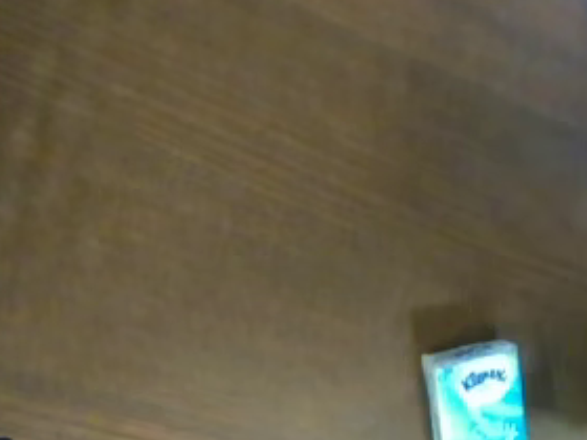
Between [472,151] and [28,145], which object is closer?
[28,145]

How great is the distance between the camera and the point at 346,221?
389 millimetres

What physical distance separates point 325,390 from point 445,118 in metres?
0.173

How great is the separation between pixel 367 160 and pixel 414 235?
0.052m

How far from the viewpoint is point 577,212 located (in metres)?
0.407

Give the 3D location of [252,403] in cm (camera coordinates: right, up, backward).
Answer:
(-2.2, -10.3, -38.5)

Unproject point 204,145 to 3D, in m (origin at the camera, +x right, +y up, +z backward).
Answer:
(-0.047, 0.040, -0.379)

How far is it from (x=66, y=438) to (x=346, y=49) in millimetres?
262

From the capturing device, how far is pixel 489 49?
397 millimetres

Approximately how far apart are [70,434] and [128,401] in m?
0.034

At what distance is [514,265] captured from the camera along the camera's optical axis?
402 mm

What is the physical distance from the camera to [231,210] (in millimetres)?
381

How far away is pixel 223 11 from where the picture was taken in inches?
14.89

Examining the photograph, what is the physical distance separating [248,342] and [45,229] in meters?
0.122

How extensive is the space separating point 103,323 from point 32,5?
169 mm

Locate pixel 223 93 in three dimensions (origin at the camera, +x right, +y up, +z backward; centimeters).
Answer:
(-3.7, 6.9, -37.9)

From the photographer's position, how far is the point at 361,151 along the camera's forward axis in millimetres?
389

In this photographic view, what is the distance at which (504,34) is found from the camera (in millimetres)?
398

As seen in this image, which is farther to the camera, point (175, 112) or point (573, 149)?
point (573, 149)

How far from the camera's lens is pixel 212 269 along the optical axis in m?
0.381
